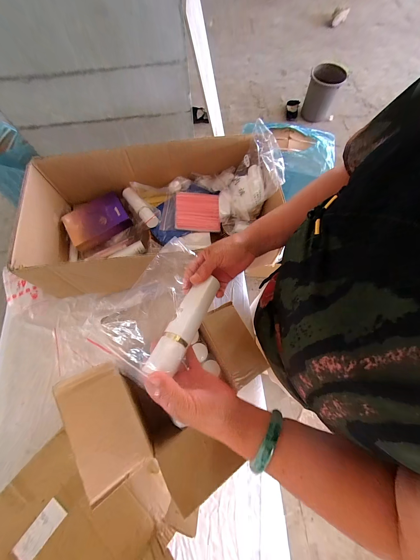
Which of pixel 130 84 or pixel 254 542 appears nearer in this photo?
pixel 254 542

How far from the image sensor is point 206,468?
0.327 meters

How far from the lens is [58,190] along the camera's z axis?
691 millimetres

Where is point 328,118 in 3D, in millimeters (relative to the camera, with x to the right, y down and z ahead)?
(1032, -1401, 1853)

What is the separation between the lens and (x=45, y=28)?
0.530 metres

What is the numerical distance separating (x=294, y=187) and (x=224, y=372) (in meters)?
0.852

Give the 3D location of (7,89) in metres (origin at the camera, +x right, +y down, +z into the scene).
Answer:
(-0.585, -0.551, 0.618)

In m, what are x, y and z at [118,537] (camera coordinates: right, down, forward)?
(-0.177, 0.498, 0.413)

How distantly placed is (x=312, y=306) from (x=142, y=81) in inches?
31.56

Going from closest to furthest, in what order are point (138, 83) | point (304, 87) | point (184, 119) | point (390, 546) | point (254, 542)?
point (390, 546) < point (254, 542) < point (138, 83) < point (184, 119) < point (304, 87)

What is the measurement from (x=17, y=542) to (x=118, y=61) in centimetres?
111.5

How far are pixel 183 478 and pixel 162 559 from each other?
0.218m

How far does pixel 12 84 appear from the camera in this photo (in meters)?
0.606

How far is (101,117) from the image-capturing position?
2.350ft

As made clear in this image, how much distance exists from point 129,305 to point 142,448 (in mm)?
387

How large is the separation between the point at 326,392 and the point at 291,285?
0.365ft

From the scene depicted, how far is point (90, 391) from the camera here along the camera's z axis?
0.364 meters

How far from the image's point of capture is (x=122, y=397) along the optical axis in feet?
1.251

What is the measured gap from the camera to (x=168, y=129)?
775mm

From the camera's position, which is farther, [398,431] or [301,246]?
[301,246]

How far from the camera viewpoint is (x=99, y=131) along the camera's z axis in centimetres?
73.2

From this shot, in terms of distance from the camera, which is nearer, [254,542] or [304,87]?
[254,542]

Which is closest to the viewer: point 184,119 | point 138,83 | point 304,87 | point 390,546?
point 390,546
